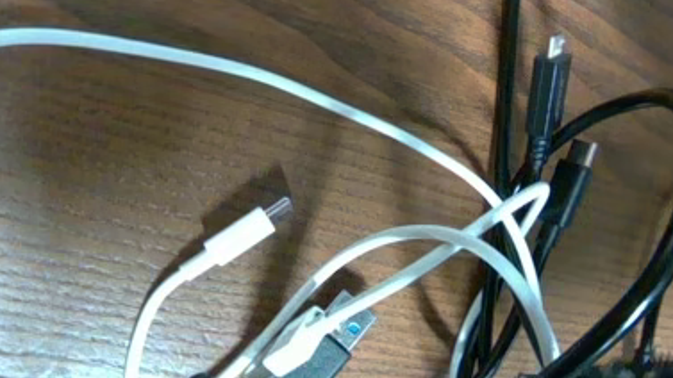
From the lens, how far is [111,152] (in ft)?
0.456

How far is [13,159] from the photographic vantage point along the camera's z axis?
5.18 inches

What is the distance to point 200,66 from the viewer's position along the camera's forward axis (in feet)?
0.474

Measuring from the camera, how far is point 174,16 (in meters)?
0.141

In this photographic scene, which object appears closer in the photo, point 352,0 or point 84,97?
point 84,97

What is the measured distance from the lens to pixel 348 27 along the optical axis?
0.517ft

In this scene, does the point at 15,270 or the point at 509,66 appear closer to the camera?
the point at 15,270

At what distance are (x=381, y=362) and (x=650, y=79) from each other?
138 millimetres

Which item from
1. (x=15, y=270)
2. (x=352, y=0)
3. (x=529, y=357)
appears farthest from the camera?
(x=529, y=357)

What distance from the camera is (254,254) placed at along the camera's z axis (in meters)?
0.154

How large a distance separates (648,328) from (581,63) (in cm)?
10.1

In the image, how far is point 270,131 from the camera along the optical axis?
152 millimetres

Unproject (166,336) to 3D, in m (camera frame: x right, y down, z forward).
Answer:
(-0.043, 0.037, 0.148)

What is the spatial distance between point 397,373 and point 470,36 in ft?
0.340

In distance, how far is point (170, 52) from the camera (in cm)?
14.1

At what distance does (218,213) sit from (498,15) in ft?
0.335

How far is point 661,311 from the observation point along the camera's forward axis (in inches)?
8.46

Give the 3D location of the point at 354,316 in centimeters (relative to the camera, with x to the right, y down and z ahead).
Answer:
(0.5, 3.6, 16.2)

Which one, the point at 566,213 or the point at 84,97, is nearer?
the point at 84,97

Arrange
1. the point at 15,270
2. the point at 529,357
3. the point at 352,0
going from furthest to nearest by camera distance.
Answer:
the point at 529,357 > the point at 352,0 > the point at 15,270

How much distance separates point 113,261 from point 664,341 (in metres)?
0.201

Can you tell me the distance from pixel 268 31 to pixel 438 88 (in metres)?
0.052

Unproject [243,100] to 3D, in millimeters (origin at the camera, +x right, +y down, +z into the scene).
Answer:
(-23, -22, 149)
